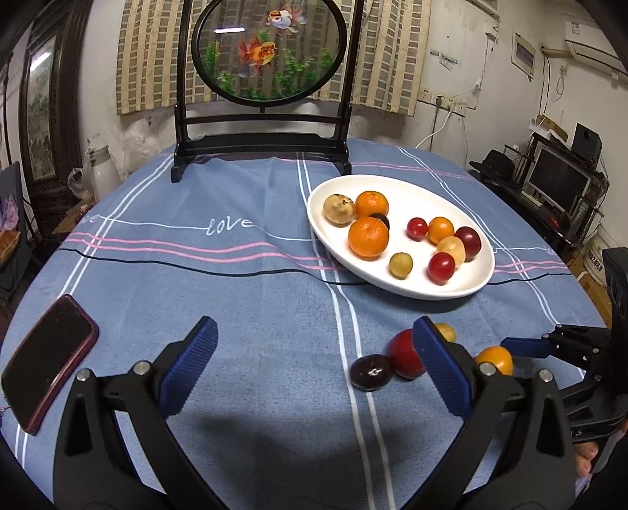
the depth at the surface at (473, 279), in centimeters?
23.4 centimeters
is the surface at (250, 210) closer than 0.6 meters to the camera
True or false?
True
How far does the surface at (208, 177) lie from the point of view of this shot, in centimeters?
39.1 centimeters
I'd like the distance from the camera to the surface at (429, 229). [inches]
11.4 inches
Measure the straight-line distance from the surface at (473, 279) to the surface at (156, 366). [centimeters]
29.4 centimeters
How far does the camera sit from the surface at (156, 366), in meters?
0.065 meters
